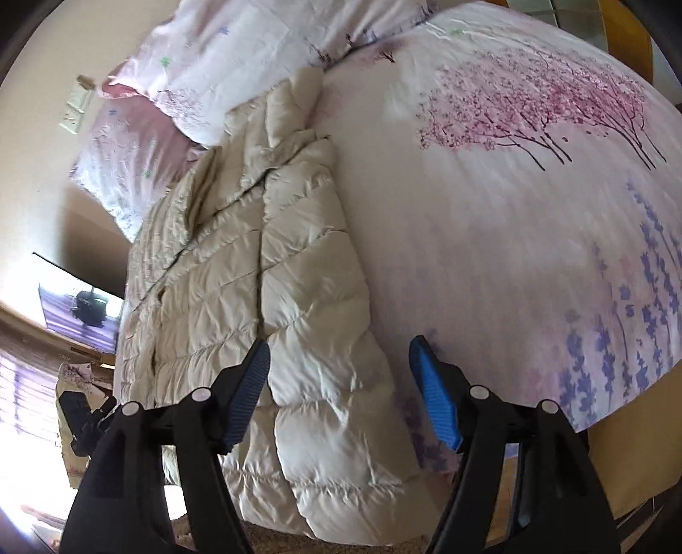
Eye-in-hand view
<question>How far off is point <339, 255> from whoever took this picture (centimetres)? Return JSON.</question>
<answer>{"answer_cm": 17.0}</answer>
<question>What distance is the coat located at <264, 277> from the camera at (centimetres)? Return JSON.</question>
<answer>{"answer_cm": 19.2}</answer>
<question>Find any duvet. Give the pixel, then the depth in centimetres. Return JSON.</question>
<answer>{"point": [511, 212], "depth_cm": 12.4}</answer>
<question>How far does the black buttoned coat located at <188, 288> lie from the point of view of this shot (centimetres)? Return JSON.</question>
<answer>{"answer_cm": null}</answer>
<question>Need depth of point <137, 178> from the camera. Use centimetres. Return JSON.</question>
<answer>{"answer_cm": 46.6}</answer>
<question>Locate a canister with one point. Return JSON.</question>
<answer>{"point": null}</answer>
